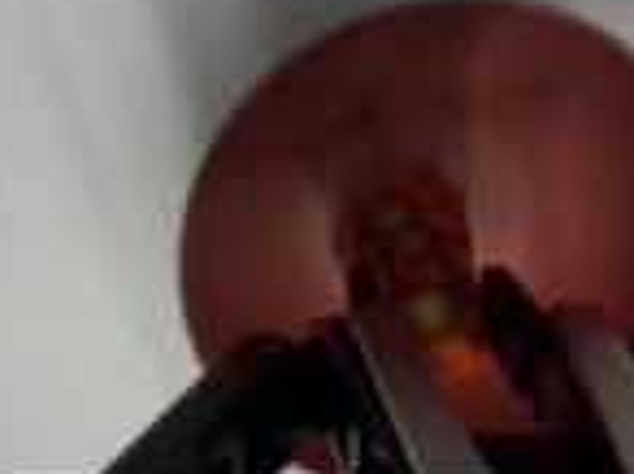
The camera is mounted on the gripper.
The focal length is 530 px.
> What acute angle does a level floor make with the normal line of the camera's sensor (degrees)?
71
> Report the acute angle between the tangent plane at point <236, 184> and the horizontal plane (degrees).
66
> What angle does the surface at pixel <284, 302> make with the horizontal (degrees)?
52
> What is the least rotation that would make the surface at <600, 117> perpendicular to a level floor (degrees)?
25
